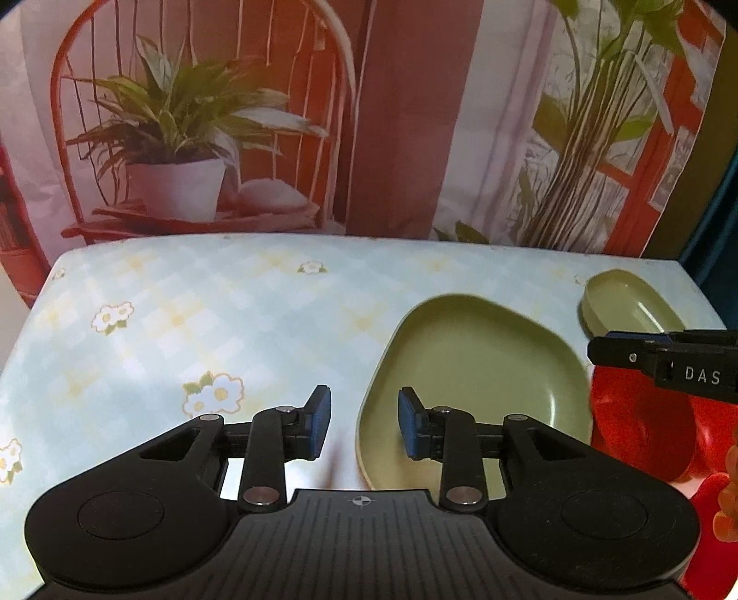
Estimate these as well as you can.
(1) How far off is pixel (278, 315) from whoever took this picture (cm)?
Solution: 26.5
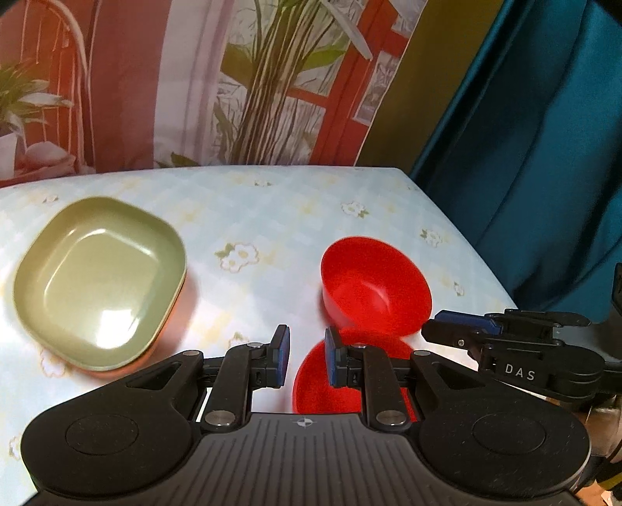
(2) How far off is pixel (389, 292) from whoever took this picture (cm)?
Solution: 29.4
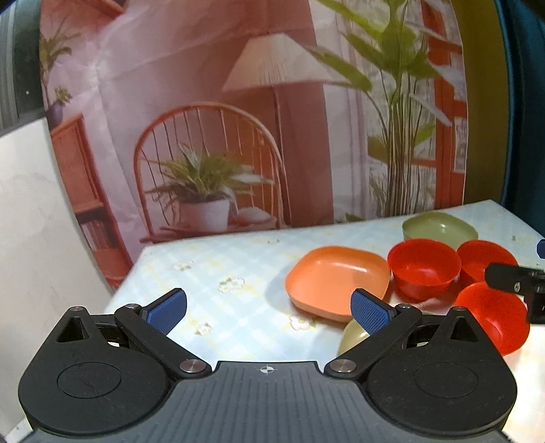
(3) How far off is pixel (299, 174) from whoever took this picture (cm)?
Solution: 57.5
